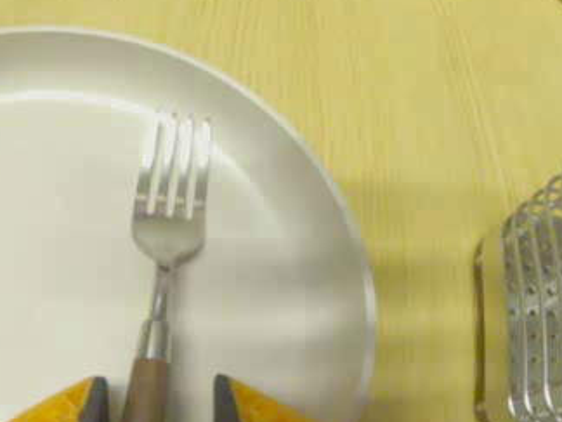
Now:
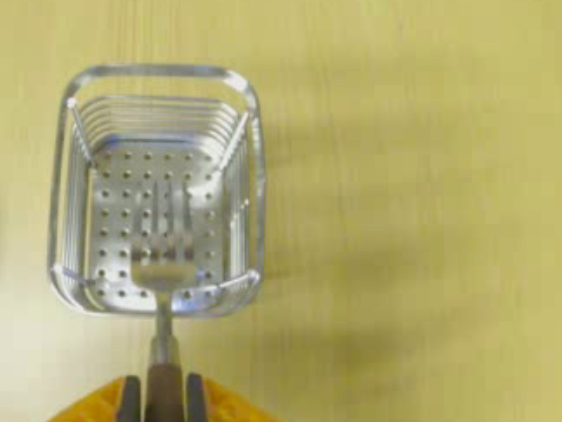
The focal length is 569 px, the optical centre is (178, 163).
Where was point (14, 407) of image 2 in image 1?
out of view
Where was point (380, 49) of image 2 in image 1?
out of view
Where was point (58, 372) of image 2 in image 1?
out of view
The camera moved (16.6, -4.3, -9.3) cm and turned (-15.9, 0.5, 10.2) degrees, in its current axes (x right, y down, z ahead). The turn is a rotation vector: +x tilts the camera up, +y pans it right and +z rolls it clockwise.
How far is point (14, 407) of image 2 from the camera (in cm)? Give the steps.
In image 1: out of view, so can't triangulate
Depth ~ 27.4 cm
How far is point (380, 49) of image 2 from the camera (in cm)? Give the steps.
In image 1: out of view, so can't triangulate
Depth ~ 34.8 cm
